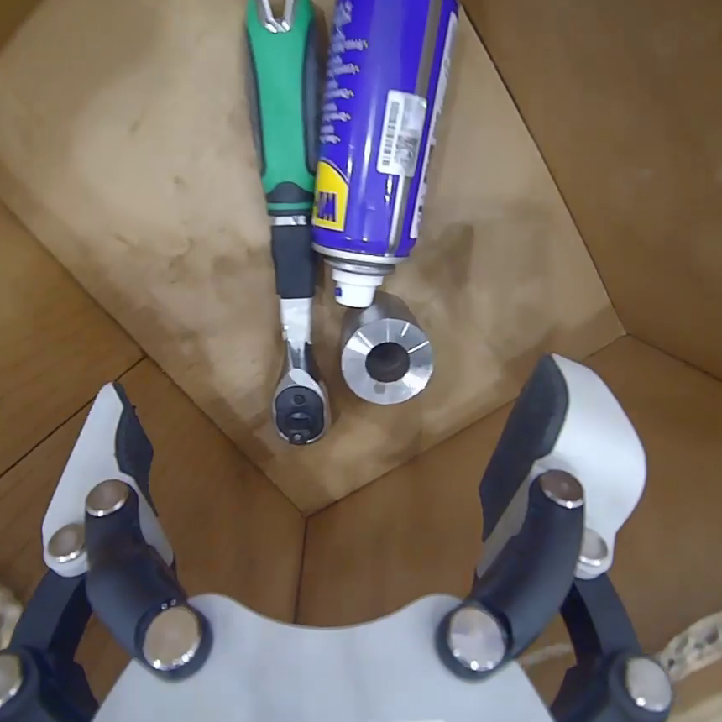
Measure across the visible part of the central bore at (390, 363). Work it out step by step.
True span ≈ 2.0 cm
Opposite edges: (365, 363), (409, 363)
Span in pixels = 409 − 365 = 44 px
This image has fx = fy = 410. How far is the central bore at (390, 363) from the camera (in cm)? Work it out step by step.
Depth = focal length × true span ÷ span in pixels = 410 × 2.0 ÷ 44 = 18.6 cm
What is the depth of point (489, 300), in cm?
21.6
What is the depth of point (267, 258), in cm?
20.8
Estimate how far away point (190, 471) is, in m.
0.206
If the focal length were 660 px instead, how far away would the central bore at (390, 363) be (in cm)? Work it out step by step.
Depth = focal length × true span ÷ span in pixels = 660 × 2.0 ÷ 44 = 30.0 cm
